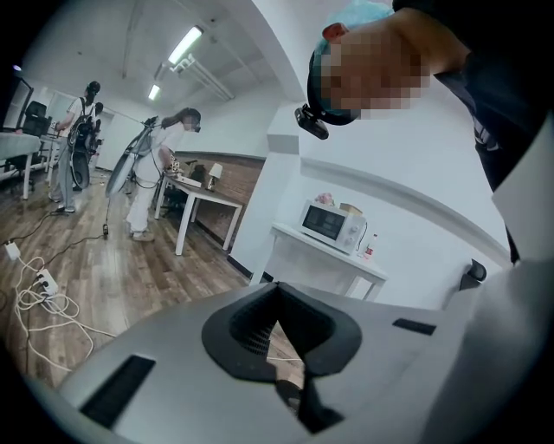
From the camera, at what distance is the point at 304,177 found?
142.9cm

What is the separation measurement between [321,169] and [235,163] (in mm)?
1432

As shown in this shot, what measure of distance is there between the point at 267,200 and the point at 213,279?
99.4 cm

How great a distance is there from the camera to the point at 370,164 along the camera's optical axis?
38.77 inches

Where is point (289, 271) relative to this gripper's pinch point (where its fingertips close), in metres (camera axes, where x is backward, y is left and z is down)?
(-1.294, -0.153, 0.524)

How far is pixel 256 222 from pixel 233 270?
642 mm

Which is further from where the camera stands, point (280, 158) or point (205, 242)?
point (205, 242)

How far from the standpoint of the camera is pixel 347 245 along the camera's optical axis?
72.3cm

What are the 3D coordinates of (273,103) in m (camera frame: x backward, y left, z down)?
(-1.647, 0.032, -1.828)

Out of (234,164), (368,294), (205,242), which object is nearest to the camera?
(368,294)

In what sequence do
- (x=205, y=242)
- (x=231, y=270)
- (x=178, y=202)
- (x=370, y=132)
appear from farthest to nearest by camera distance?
(x=178, y=202), (x=205, y=242), (x=231, y=270), (x=370, y=132)

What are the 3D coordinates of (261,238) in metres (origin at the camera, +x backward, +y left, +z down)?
(-1.413, 0.146, 0.203)

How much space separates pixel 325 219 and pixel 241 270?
3.787 feet

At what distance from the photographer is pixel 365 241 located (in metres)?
1.069

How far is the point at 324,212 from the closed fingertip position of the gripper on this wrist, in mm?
815

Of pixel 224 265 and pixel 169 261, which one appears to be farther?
pixel 224 265

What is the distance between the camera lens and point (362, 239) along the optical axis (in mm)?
1086

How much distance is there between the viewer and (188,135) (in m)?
2.998

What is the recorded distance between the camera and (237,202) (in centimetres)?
177.9

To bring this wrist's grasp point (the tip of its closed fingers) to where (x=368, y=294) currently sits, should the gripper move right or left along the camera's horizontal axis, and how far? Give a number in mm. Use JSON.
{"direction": "right", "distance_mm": 534}

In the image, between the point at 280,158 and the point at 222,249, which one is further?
the point at 222,249

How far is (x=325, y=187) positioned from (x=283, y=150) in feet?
2.030

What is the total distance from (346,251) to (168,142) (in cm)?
172.3

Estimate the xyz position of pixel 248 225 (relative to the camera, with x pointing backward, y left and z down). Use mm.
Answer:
(-1507, 308, 65)

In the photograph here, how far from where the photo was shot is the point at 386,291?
36.04 inches

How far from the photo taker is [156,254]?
41.80 inches

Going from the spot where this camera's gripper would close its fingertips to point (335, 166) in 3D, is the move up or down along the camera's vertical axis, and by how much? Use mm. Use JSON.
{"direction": "up", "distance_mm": 590}
